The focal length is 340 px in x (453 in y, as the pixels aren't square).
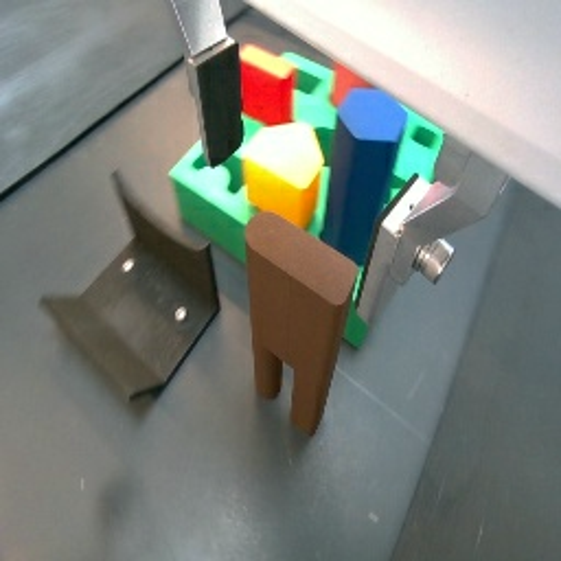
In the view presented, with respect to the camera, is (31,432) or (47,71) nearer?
(31,432)

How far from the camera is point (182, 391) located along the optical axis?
0.30m

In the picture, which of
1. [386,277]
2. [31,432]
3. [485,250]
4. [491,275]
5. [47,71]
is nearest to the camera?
[386,277]

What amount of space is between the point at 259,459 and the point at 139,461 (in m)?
0.10

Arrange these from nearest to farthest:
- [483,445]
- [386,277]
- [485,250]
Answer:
[386,277] → [483,445] → [485,250]

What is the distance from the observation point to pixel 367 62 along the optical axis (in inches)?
3.17

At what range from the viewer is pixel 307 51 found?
0.56 m

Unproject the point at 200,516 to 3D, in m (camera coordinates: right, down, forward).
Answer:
(-0.056, 0.135, 0.260)

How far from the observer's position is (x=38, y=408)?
0.970 feet

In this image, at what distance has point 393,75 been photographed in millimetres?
77

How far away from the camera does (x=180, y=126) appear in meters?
0.47

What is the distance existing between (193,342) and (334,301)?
0.19 m

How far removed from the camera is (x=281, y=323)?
20.5 centimetres

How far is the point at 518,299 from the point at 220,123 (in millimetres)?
299

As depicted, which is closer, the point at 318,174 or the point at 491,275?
the point at 318,174

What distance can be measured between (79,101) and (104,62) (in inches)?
2.31

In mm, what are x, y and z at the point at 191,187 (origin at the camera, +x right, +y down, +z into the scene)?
(-84, -71, 348)

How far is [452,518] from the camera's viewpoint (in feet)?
0.75

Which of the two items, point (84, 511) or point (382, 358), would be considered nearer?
point (84, 511)

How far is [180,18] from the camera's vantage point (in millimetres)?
126

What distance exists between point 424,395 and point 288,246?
7.75 inches

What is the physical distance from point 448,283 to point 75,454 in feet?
1.21

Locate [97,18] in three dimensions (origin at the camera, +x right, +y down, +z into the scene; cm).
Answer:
(-24.8, -27.7, 47.6)
